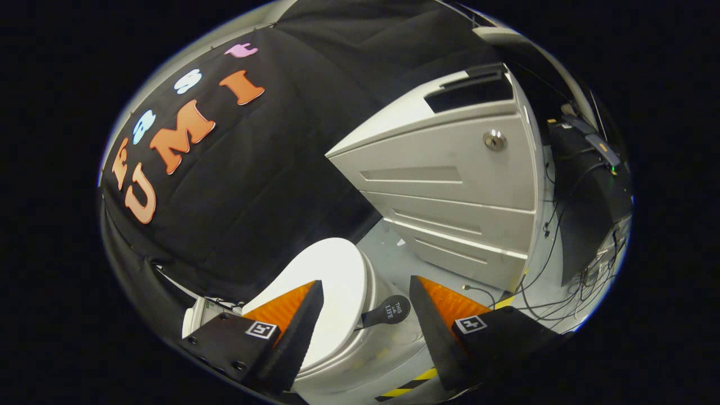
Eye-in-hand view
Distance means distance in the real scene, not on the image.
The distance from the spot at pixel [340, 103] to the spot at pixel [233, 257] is 137 cm.
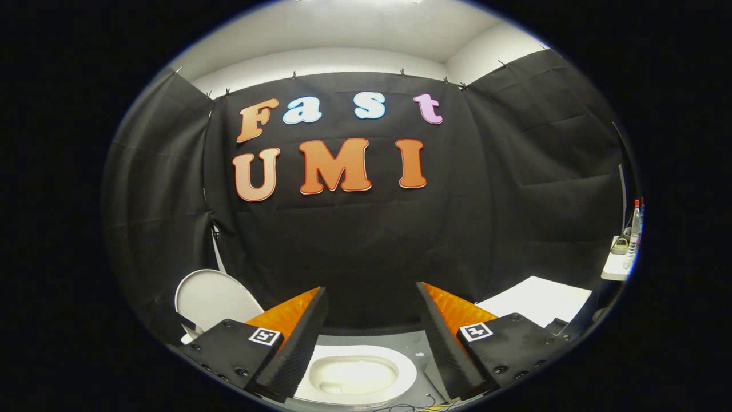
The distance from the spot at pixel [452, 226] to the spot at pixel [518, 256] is 60 cm.
